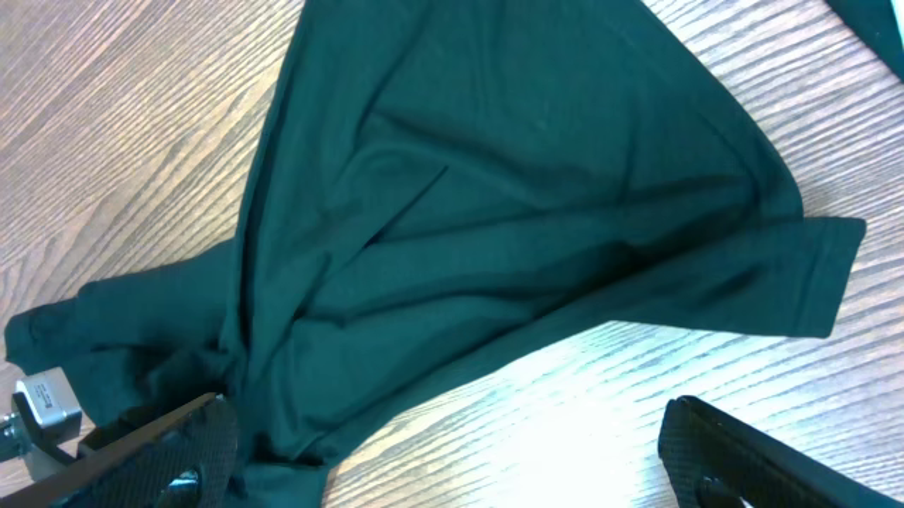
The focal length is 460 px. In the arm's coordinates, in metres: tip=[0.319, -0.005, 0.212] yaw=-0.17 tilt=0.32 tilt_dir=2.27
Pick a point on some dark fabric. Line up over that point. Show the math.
Dark fabric: pixel (523, 185)
Spot straight below the gripper: (532, 235)
Offset right in the image ≈ -0.008 m
Offset up in the image ≈ 0.032 m
Image right, in the arm's axes = (cos(yaw), sin(yaw)) = (cos(-0.17), sin(-0.17)) = (0.986, -0.169)
Image up, in the arm's axes = (-sin(yaw), cos(yaw)) = (0.169, 0.986)
Move = offset right · image right + offset up · image up = -0.008 · (0.986, -0.169) + 0.032 · (0.169, 0.986) = (-0.002, 0.033) m
New position = tip + move = (0.319, -0.005) + (-0.002, 0.033) = (0.317, 0.028) m
Distance to move = √((-0.002)² + 0.033²) = 0.033 m
Lined up to begin with (within 0.02 m)? 0.033 ≥ 0.02, so no
